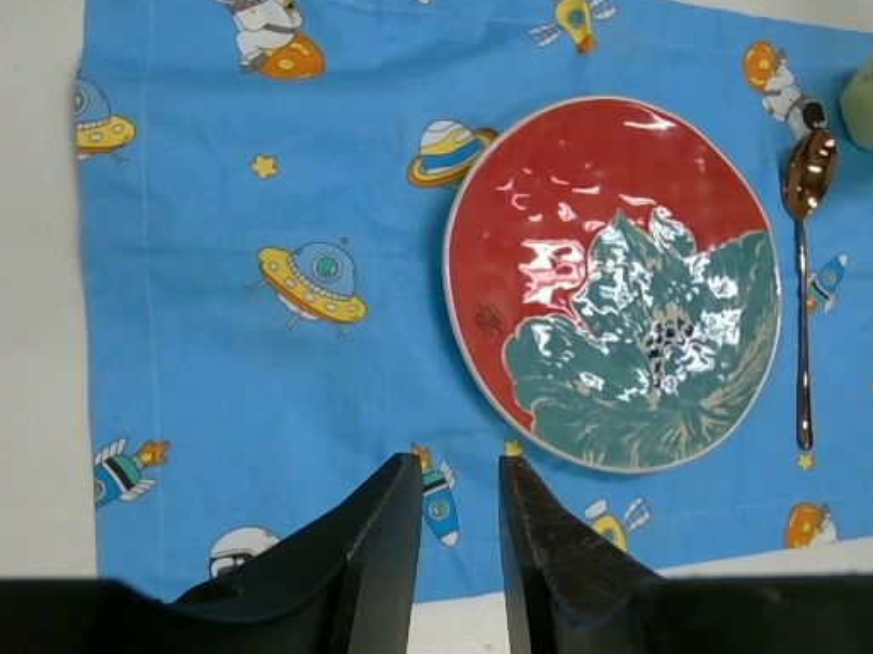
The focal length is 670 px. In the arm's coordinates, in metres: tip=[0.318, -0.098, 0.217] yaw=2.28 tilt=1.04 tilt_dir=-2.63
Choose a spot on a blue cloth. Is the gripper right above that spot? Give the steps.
Blue cloth: pixel (232, 162)
Where the gripper would land: (349, 471)
Gap right in the image ≈ -0.061 m
Gap up in the image ≈ 0.153 m
Image right, in the arm's axes = (cos(yaw), sin(yaw)) = (cos(2.28), sin(2.28)) = (-0.651, 0.759)
Image up, in the arm's axes = (-sin(yaw), cos(yaw)) = (-0.759, -0.651)
Move = gap right × image right + gap up × image up = -0.061 × (-0.651, 0.759) + 0.153 × (-0.759, -0.651) = (-0.076, -0.146) m
Target = tip + move = (0.318, -0.098) + (-0.076, -0.146) = (0.242, -0.244) m
Length of the move = √((-0.076)² + (-0.146)²) = 0.165 m
Lined up (within 0.02 m)? 0.165 ≥ 0.02, so no
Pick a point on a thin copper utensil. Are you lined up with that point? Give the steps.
Thin copper utensil: pixel (810, 167)
Where the gripper would land: (349, 471)
Gap right in the image ≈ 0.294 m
Gap up in the image ≈ 0.194 m
Image right, in the arm's axes = (cos(yaw), sin(yaw)) = (cos(2.28), sin(2.28)) = (-0.651, 0.759)
Image up, in the arm's axes = (-sin(yaw), cos(yaw)) = (-0.759, -0.651)
Move = gap right × image right + gap up × image up = 0.294 × (-0.651, 0.759) + 0.194 × (-0.759, -0.651) = (-0.339, 0.097) m
Target = tip + move = (0.318, -0.098) + (-0.339, 0.097) = (-0.021, -0.001) m
Length of the move = √((-0.339)² + 0.097²) = 0.353 m
Lined up (within 0.02 m)? 0.353 ≥ 0.02, so no
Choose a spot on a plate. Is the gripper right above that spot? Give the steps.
Plate: pixel (610, 269)
Where the gripper would land: (349, 471)
Gap right in the image ≈ 0.147 m
Gap up in the image ≈ 0.115 m
Image right, in the arm's axes = (cos(yaw), sin(yaw)) = (cos(2.28), sin(2.28)) = (-0.651, 0.759)
Image up, in the arm's axes = (-sin(yaw), cos(yaw)) = (-0.759, -0.651)
Move = gap right × image right + gap up × image up = 0.147 × (-0.651, 0.759) + 0.115 × (-0.759, -0.651) = (-0.183, 0.037) m
Target = tip + move = (0.318, -0.098) + (-0.183, 0.037) = (0.135, -0.061) m
Length of the move = √((-0.183)² + 0.037²) = 0.187 m
Lined up (within 0.02 m)? 0.187 ≥ 0.02, so no
